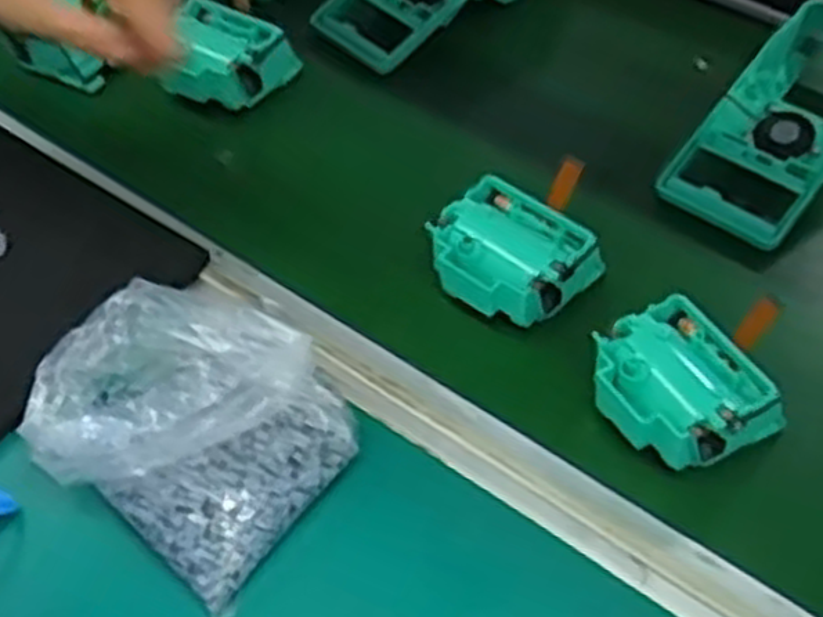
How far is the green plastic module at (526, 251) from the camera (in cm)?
54.8
